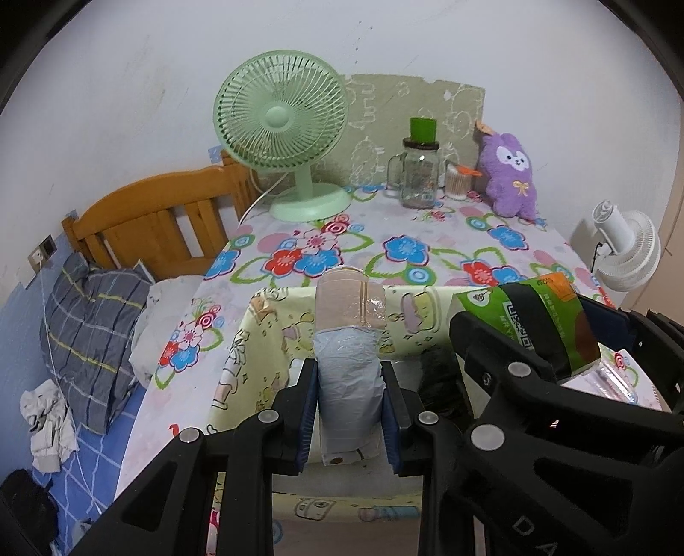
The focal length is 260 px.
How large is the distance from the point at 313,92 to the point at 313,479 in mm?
460

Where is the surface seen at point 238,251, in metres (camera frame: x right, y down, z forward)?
(-0.185, -0.084, 0.428)

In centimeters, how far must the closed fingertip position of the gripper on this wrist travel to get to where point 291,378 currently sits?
12.0

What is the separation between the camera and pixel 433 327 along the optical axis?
0.21 meters

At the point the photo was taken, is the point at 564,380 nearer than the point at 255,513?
No

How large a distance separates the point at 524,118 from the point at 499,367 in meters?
0.72

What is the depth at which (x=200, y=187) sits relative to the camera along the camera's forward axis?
0.57 metres

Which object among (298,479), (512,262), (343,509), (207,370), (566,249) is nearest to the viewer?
(343,509)

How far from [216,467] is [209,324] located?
282 mm

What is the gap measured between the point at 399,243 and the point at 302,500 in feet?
1.24

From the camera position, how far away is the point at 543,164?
1.644 ft

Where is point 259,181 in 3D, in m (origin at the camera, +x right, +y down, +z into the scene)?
(-0.220, -0.304, 0.606)

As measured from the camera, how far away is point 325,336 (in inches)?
4.68

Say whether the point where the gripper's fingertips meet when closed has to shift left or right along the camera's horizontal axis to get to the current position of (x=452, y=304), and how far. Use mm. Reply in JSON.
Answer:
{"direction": "right", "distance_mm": 49}

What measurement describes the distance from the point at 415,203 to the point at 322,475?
486 millimetres

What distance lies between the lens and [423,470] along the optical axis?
64 millimetres

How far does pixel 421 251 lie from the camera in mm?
394

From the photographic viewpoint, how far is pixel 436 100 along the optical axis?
44.6 centimetres

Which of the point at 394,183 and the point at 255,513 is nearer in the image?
the point at 255,513

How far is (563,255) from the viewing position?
1.249ft

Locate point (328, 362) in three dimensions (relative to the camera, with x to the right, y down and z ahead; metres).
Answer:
(-0.007, 0.027, 0.110)

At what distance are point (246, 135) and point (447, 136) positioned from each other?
0.45 m

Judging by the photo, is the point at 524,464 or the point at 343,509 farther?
the point at 343,509

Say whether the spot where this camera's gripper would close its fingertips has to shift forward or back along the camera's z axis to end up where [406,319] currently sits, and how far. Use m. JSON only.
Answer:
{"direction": "forward", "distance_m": 0.075}

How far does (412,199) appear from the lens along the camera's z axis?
488mm

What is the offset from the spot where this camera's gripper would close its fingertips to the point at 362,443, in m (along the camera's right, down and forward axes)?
(0.007, 0.024, -0.035)

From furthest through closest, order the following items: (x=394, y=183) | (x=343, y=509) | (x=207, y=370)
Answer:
(x=394, y=183), (x=207, y=370), (x=343, y=509)
